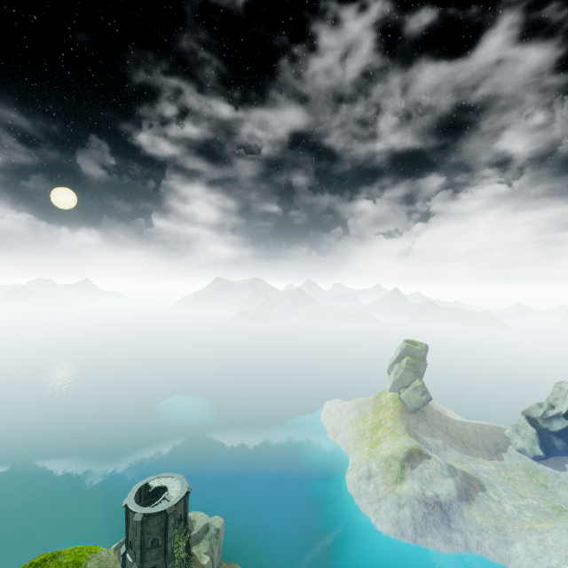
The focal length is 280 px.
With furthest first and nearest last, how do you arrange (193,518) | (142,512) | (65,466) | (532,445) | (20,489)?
(65,466)
(20,489)
(532,445)
(193,518)
(142,512)

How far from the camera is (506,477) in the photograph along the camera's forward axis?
189ft

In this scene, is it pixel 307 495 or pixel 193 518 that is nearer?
pixel 193 518

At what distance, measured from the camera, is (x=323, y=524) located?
53.2 m

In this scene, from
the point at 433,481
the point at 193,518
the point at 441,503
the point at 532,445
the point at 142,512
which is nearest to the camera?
the point at 142,512

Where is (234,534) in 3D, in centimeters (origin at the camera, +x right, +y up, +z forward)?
(-973, -4952, 5609)

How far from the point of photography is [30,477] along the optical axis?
230 feet

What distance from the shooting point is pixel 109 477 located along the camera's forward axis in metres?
72.5

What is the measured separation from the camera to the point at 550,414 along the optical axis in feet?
203

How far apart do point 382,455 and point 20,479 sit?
86.0 m

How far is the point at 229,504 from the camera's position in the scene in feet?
207

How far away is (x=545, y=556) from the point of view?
1572 inches

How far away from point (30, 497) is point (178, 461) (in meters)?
32.2

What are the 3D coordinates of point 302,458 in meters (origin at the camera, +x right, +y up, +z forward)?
(4.72, -45.21, 73.62)

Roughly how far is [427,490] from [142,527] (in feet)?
153

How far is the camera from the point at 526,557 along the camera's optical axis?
1622 inches

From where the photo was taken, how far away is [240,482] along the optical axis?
6906cm

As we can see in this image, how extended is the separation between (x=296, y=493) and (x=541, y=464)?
51.6 metres

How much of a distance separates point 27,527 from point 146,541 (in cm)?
4803

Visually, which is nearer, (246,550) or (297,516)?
(246,550)

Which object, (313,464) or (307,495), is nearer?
(307,495)

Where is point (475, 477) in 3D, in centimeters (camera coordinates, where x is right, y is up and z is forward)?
(3723, -3775, 5528)

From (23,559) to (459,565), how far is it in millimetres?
68788
